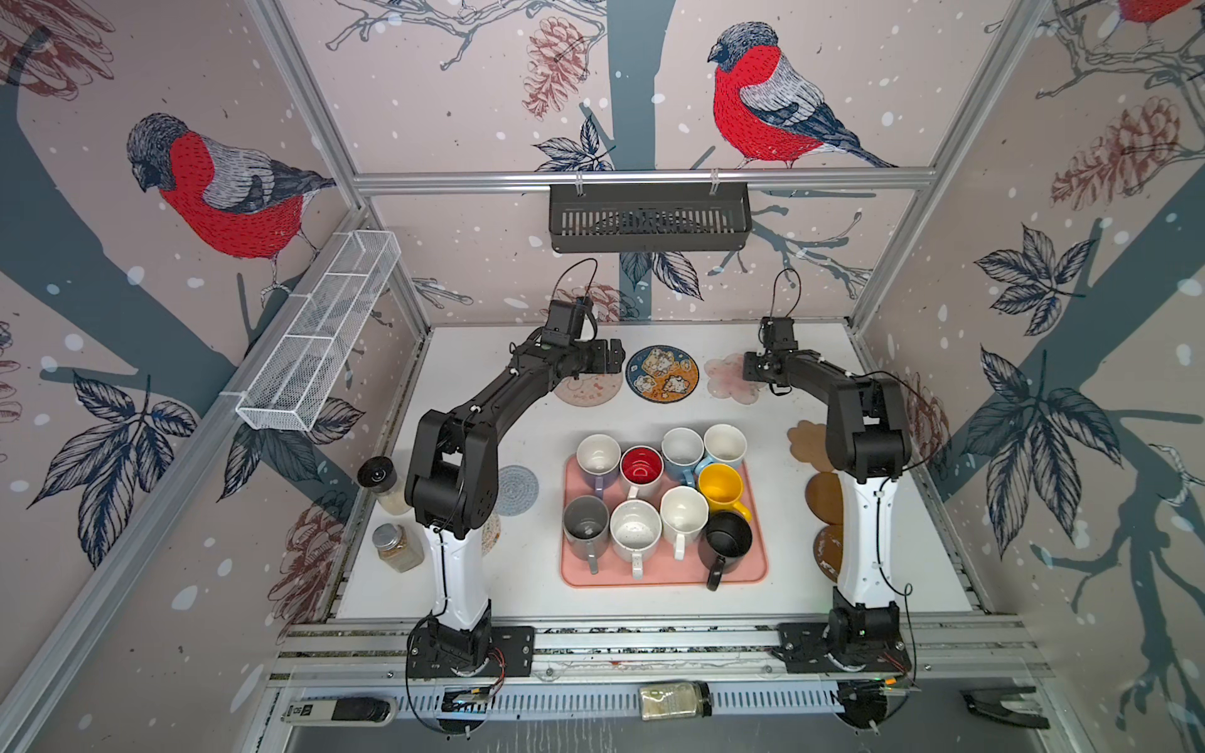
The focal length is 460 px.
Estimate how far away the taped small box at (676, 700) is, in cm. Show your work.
Actual size ≈ 11.0 cm
Opposite edges: (638, 700), (713, 700)
Apparent size = 713 - 638 = 75 px
Distance from the camera = focal length · actual size / apparent size = 460 · 11.0 / 75 = 67.5 cm
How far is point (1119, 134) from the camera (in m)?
0.594
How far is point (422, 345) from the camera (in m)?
1.255
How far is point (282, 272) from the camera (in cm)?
78.0
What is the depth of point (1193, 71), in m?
0.517
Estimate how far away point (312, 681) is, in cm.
73.6
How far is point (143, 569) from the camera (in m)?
0.505
